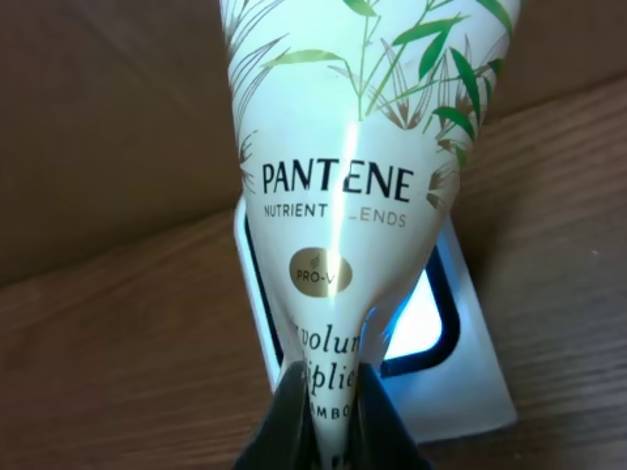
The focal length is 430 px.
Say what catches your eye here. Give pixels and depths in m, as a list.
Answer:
- scanner [472, 384]: 0.150 m

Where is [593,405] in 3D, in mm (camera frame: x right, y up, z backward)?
(119, -72, -173)

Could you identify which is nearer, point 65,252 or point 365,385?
point 365,385

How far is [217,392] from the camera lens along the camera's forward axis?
258 millimetres

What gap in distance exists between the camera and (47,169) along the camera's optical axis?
0.27 meters

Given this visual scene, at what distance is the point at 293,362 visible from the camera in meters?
0.09

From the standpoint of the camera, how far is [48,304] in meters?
0.36

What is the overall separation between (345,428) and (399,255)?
0.115 ft

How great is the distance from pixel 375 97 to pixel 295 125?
17 millimetres

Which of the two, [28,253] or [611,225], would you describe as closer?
[611,225]

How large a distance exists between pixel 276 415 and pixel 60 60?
0.20m

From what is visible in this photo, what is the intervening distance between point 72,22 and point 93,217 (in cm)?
16.6

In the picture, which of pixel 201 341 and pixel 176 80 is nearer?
pixel 176 80

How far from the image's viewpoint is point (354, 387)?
82 millimetres

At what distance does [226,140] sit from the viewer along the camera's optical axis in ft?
0.84

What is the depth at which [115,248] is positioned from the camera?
13.94 inches

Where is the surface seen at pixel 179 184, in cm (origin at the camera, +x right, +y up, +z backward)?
(-9.0, 3.4, -29.1)

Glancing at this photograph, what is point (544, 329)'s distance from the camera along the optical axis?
0.630 ft
